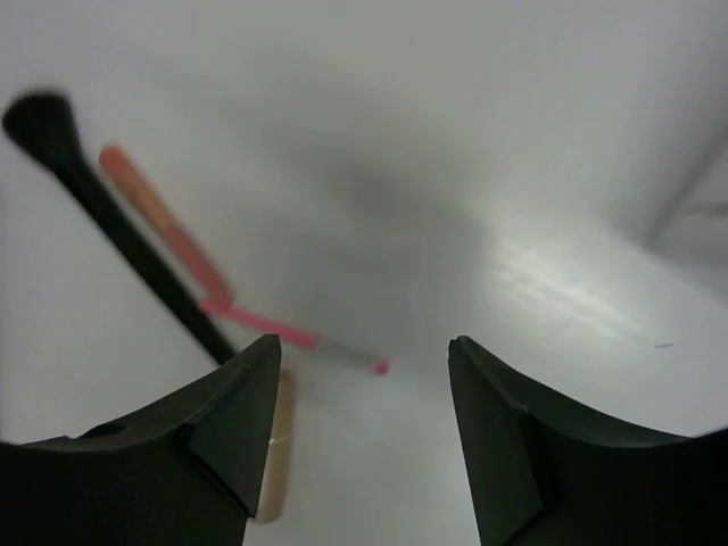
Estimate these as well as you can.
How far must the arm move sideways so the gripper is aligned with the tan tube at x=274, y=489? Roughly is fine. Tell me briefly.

Roughly 51mm left for the tan tube at x=274, y=489.

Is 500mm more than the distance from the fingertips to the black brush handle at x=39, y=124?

yes

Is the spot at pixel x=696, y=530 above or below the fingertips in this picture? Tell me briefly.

In the picture, the spot at pixel x=696, y=530 is below the fingertips.

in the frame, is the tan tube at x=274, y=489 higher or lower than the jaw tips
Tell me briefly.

The tan tube at x=274, y=489 is lower in the frame.

